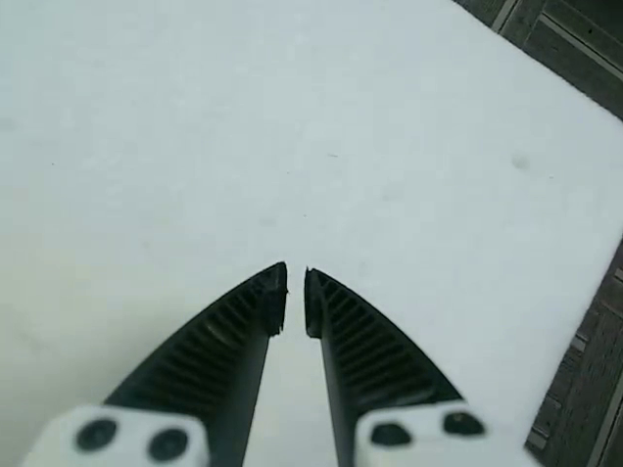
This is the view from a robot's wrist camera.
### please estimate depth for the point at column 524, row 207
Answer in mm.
234

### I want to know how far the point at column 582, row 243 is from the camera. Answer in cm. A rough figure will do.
23

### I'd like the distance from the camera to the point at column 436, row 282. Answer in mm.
221

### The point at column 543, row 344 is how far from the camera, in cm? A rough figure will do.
22

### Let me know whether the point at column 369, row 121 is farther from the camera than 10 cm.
Yes.

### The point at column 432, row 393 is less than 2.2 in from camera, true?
No.

